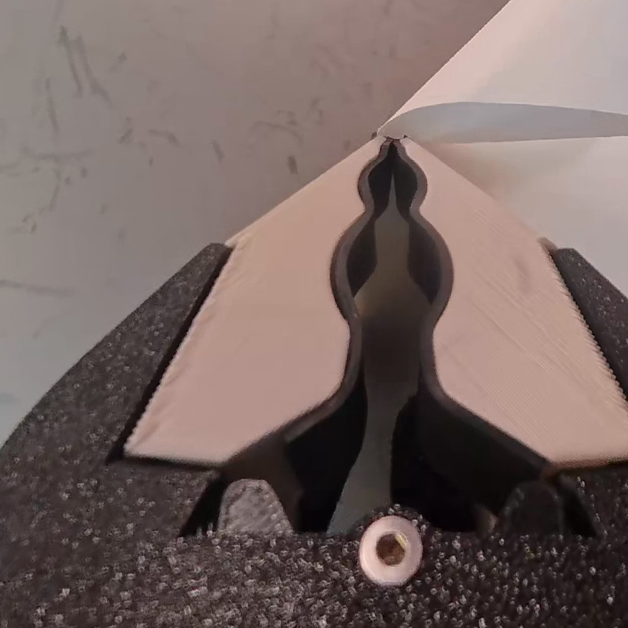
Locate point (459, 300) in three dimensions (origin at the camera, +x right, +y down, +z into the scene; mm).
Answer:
(24, -3, 85)

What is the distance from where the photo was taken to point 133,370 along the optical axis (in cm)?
8.2

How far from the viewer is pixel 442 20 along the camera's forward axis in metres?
0.14

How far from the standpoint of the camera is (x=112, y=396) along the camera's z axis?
0.08 m

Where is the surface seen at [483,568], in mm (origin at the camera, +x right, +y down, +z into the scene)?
(17, 23, 55)

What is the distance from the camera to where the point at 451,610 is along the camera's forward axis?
0.174 feet

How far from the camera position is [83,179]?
0.529ft

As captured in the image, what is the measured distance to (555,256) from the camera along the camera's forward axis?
90mm

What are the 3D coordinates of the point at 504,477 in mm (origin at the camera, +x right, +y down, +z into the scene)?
(25, 19, 71)

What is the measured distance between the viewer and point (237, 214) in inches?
6.07

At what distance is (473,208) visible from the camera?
0.10m

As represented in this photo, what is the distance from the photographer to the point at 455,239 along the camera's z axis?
0.10m
